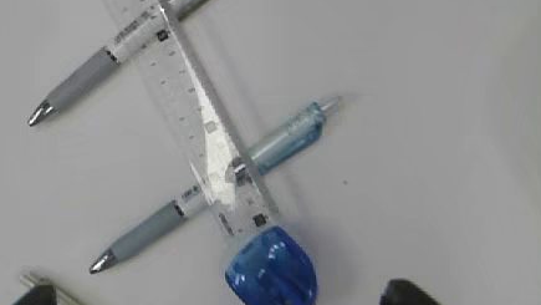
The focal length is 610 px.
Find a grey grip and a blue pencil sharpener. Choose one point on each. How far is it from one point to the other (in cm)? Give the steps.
Grey grip: at (98, 65), depth ~ 30.2 cm
Blue pencil sharpener: at (272, 273), depth ~ 28.5 cm
Difference across the image ~ 13.1 cm
Depth difference = 30.2 - 28.5 = 1.7 cm
Total distance = sqrt(difference across the image**2 + depth difference**2) = sqrt(13.1**2 + 1.7**2) = 13.2 cm
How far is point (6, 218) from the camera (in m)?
0.32
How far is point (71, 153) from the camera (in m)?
0.31
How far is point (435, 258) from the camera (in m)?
0.29
